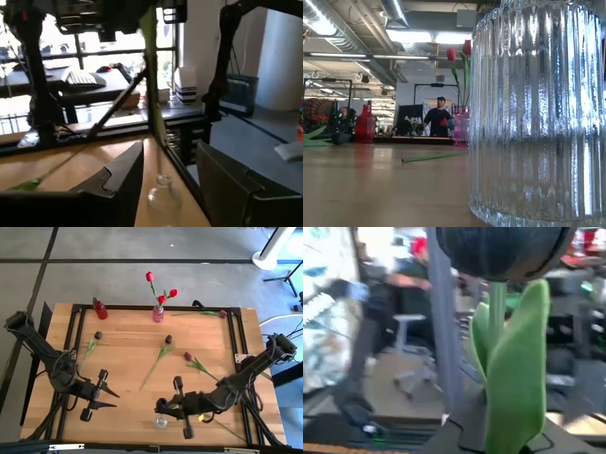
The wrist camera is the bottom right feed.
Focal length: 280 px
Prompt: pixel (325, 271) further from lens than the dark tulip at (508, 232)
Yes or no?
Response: yes

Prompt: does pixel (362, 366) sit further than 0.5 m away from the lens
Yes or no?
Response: yes

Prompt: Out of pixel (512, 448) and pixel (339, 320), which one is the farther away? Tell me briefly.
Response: Of the two, pixel (512, 448) and pixel (339, 320), the farther is pixel (339, 320).

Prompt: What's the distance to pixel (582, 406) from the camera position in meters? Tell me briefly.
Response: Looking through the camera, pixel (582, 406) is about 0.299 m away.

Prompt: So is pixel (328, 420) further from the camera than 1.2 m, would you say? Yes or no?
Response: yes

